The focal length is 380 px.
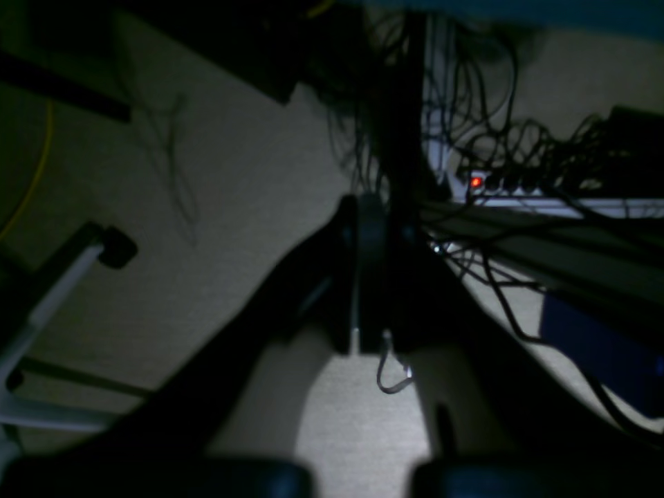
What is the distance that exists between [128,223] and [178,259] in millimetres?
129

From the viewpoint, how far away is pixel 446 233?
0.570 m

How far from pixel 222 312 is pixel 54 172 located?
1.505 ft

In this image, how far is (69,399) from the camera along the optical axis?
0.910m

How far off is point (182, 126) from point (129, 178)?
0.159 metres

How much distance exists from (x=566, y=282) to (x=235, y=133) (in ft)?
2.392

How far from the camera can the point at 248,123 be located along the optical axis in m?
0.837

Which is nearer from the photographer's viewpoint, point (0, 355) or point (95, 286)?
point (0, 355)

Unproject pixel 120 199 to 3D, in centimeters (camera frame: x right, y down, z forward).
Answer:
(-45.3, -10.6, 86.2)

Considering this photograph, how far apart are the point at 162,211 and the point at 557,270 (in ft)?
2.612

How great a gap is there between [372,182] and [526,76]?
43.7 centimetres

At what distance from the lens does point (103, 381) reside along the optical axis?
908 millimetres

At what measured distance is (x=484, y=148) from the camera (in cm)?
83.2

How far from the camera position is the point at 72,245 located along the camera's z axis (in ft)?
2.792

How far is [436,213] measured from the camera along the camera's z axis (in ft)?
2.062

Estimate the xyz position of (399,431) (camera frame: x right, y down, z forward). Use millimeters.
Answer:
(170, 457, 918)

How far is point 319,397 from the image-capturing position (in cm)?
89.8

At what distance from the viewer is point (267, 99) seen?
2.722 ft

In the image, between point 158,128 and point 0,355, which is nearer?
point 0,355

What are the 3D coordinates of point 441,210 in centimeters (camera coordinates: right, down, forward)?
(18.6, -6.5, 61.9)
